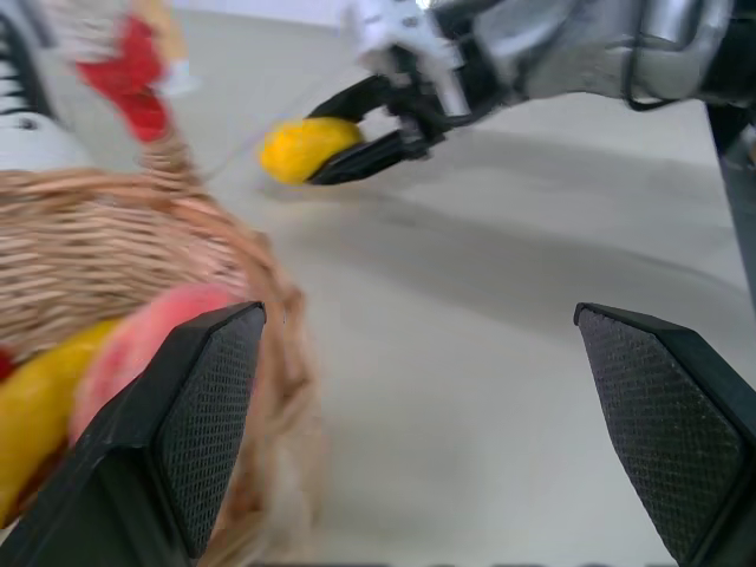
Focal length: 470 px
1. Would the lemon at pixel [295, 150] go between two walls 68 millimetres apart?
a. No
b. Yes
b.
2. what length is the lemon at pixel [295, 150]
a. 63 millimetres
b. 107 millimetres
a.
3. The lemon at pixel [295, 150] — depth?
a. 144 millimetres
b. 65 millimetres
c. 30 millimetres
d. 316 millimetres
d.
